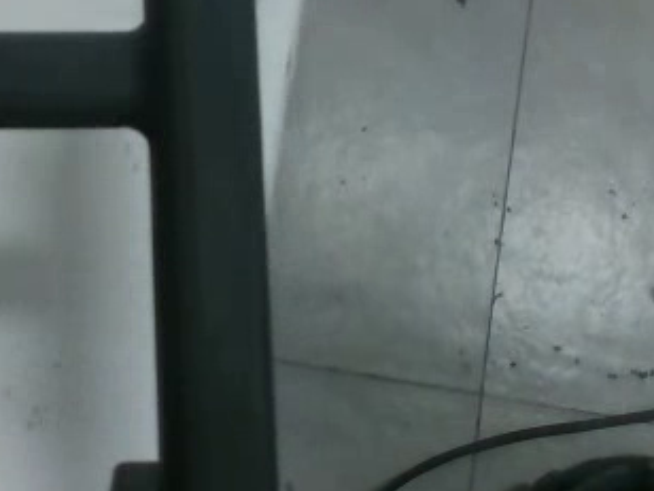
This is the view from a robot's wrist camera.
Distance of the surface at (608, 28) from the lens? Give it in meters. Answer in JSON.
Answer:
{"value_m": 0.872}
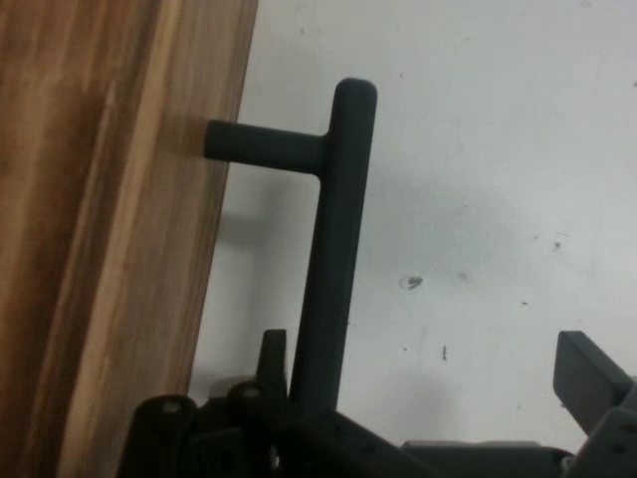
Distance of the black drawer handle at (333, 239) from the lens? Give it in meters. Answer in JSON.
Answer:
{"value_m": 0.194}
